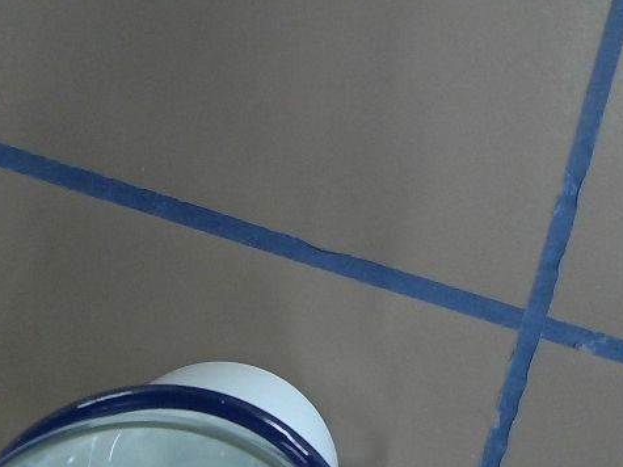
How far does the camera sit from the spot at (568,121)? -> 25.7 cm
Estimate depth: the spot at (285,121). -> 26.0 cm
What distance separates the spot at (182,293) from the camera? -> 25.8 cm
Camera-to-spot at (457,265) range? -> 25.5 cm
Camera-to-spot at (295,325) range? -> 25.6 cm
